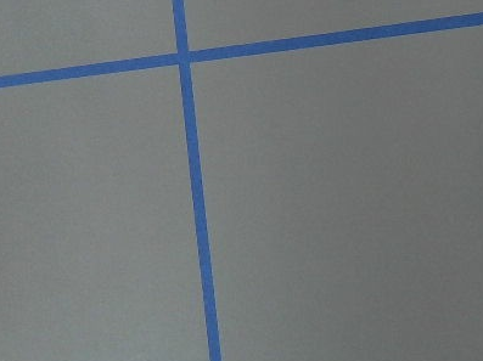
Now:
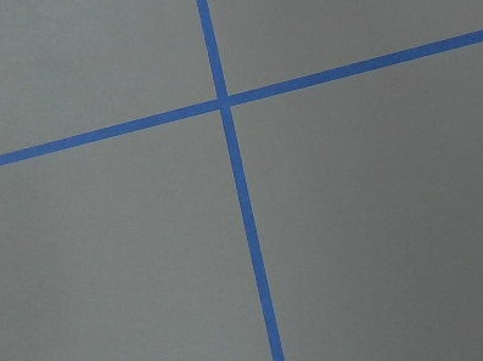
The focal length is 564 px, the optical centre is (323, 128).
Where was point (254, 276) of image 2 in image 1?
[196, 242]
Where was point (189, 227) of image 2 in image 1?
[134, 184]
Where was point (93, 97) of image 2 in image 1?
[46, 35]
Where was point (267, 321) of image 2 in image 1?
[204, 289]
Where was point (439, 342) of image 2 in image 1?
[376, 331]
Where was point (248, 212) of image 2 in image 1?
[197, 176]
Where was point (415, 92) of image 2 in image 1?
[386, 73]
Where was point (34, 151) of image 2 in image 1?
out of view
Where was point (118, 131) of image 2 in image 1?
[70, 75]
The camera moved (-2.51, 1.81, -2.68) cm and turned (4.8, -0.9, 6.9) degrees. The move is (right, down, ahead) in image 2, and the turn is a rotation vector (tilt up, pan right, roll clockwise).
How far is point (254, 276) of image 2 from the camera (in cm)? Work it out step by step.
Same point in image 1: (196, 242)
Lens distortion: small
With the camera's turn undone = (196, 242) rotated by (-4.8, 0.9, -6.9) degrees = (220, 306)
Shift in x = 220 - 254 = -34 px
Pixels from centre = 220 - 323 = -103 px
Depth = (focal length × move right - pixels from centre × move ahead) / shift = (564 × (-2.51) - (-103) × (-2.68)) / (-34) = (-1415.64 - 276.04) / (-34) = -1691.68 / (-34) = 49.8 cm
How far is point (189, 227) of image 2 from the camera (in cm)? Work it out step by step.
Same point in image 1: (134, 184)
Lens distortion: small
With the camera's turn undone = (134, 184) rotated by (-4.8, 0.9, -6.9) degrees = (152, 254)
Shift in x = 152 - 189 = -37 px
Pixels from centre = 152 - 323 = -171 px
Depth = (focal length × move right - pixels from centre × move ahead) / shift = (564 × (-2.51) - (-171) × (-2.68)) / (-37) = (-1415.64 - 458.28) / (-37) = -1873.92 / (-37) = 50.6 cm
